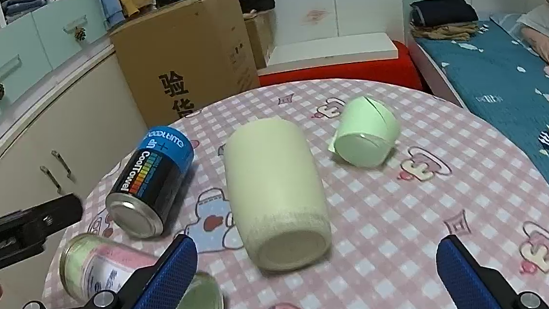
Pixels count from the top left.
Operator: Does the small green cup at pixel 365,132 fit in 8.5 centimetres of space side to side? Yes or no?
Robot: Yes.
Operator: Which is nearer in depth, the cream cup at pixel 276,187 or the cardboard box?
Robot: The cream cup.
